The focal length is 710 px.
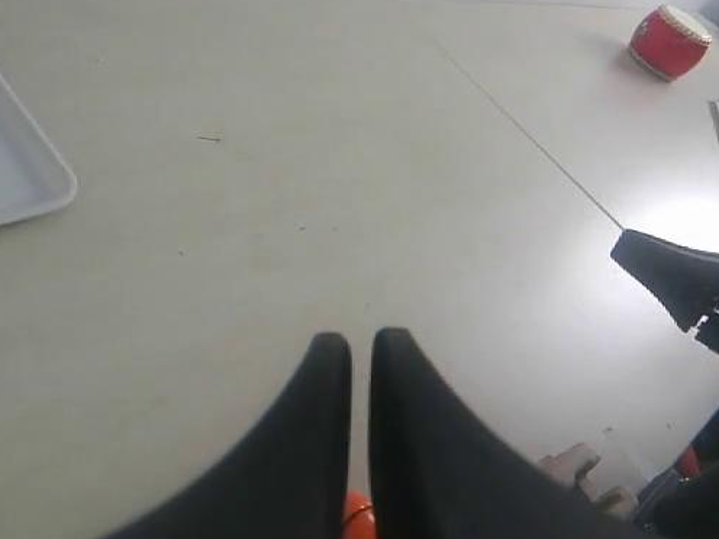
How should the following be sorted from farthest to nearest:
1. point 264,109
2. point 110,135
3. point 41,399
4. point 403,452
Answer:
point 264,109, point 110,135, point 41,399, point 403,452

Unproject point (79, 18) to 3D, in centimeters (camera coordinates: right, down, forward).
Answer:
(-27.2, -24.4, 68.4)

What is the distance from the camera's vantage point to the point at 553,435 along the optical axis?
1.972 feet

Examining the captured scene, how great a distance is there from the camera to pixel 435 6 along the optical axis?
1.119m

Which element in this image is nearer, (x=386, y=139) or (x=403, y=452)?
(x=403, y=452)

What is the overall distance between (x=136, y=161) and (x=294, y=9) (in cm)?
40.1

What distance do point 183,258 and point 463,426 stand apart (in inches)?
19.01

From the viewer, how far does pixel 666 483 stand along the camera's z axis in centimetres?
61.9

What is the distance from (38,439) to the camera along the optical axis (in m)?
0.413

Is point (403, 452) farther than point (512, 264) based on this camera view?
No

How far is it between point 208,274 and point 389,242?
19.2cm

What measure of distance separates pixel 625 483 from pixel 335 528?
1.972 ft

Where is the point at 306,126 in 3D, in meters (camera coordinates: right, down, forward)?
(-0.055, -0.149, 0.734)

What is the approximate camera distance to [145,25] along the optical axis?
28.52 inches

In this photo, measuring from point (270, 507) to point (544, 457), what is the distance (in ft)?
1.810

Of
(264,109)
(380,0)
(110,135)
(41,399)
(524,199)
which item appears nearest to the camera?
(41,399)

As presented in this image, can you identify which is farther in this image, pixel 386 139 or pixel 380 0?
pixel 380 0

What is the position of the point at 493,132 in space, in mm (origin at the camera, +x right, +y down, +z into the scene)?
(174, -177, 915)

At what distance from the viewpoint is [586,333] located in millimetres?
715

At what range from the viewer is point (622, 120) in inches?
45.21

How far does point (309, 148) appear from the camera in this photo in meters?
0.712

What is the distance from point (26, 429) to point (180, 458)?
88mm

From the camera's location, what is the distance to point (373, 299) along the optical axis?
61.0 cm
